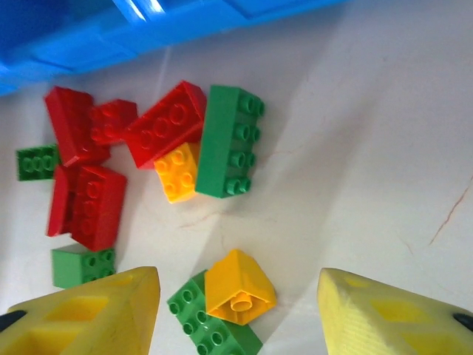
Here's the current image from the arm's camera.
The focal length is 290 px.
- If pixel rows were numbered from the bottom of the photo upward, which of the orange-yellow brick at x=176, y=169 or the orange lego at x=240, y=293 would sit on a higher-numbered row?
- the orange-yellow brick
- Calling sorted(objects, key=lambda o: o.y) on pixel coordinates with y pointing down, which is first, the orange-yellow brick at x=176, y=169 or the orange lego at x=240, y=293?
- the orange-yellow brick
